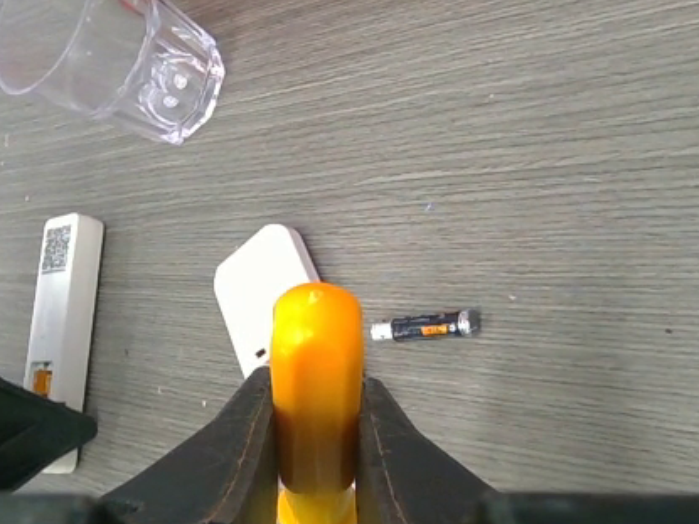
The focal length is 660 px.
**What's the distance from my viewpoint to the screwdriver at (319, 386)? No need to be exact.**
4 inches

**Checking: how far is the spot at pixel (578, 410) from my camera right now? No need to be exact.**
9 inches

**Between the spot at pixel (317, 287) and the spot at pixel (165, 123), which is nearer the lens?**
the spot at pixel (317, 287)

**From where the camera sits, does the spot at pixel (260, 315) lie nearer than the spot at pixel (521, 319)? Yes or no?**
no

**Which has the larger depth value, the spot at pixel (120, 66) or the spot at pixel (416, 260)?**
the spot at pixel (120, 66)

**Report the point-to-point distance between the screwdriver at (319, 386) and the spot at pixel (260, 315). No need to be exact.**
7 inches

